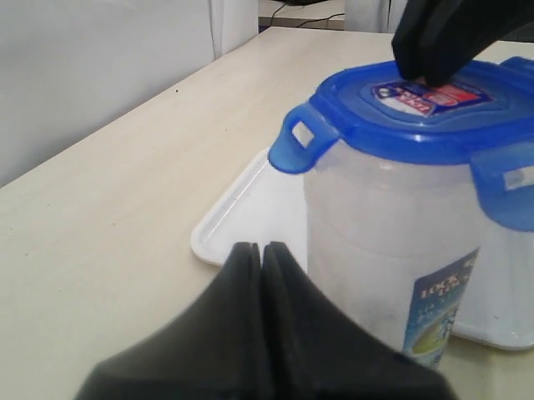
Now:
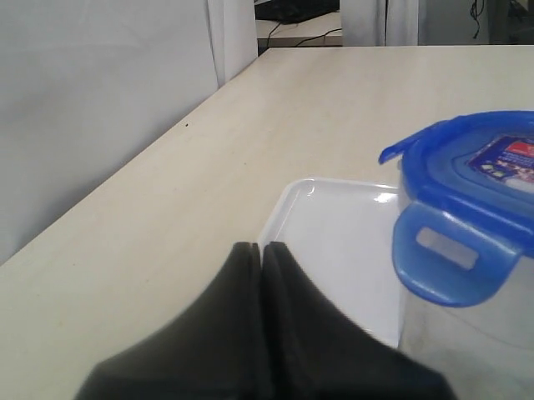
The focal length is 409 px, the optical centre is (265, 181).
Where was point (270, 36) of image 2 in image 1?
[274, 15]
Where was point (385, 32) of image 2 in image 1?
[387, 21]
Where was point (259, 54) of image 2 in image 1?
[260, 31]
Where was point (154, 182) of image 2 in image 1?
[137, 140]
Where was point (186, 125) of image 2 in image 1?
[176, 91]
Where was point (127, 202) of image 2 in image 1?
[108, 154]
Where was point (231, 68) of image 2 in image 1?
[229, 42]
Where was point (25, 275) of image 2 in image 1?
[2, 210]
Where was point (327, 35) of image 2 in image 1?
[331, 19]
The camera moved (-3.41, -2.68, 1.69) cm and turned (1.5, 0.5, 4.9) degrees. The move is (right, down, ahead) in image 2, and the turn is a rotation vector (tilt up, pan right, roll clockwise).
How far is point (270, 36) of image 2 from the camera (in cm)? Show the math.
In image 1: (274, 15)
Lens distortion: small
Without the rotation = (274, 15) rotated by (-1.5, -0.5, -4.9) degrees = (257, 27)
Shift in x = 257 − 270 = -13 px
Pixels from centre = 257 − 265 = -8 px
Depth = (focal length × move right − pixels from centre × move ahead) ÷ shift = (409 × (-3.41) − (-8) × 1.69) ÷ (-13) = (-1394.69 − (-13.52)) ÷ (-13) = -1381.17 ÷ (-13) = 106.2 cm
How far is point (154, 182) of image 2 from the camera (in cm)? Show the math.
In image 1: (137, 140)
Lens distortion: small
Without the rotation = (137, 140) rotated by (-1.5, -0.5, -4.9) degrees = (131, 162)
Shift in x = 131 − 154 = -23 px
Pixels from centre = 131 − 265 = -134 px
Depth = (focal length × move right − pixels from centre × move ahead) ÷ shift = (409 × (-3.41) − (-134) × 1.69) ÷ (-23) = (-1394.69 − (-226.46)) ÷ (-23) = -1168.23 ÷ (-23) = 50.8 cm
